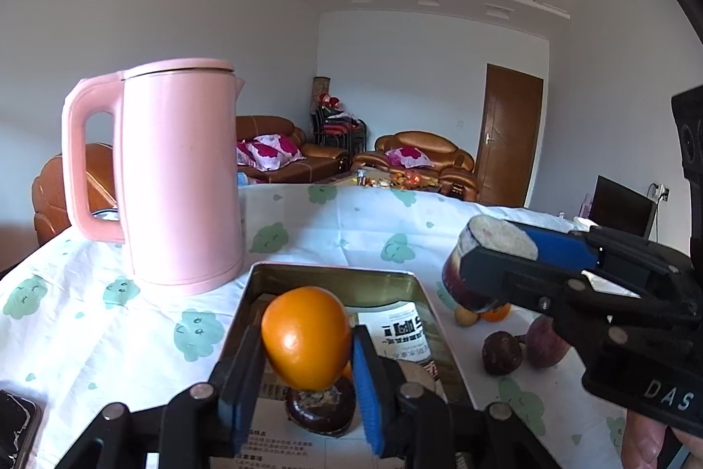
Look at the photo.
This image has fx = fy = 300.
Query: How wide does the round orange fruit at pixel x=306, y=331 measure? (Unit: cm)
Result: 3.1
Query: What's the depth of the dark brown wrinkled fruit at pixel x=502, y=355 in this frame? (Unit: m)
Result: 0.201
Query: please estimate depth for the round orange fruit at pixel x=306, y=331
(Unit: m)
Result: 0.100
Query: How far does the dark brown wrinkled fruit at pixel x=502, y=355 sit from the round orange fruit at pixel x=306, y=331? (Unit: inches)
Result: 7.8
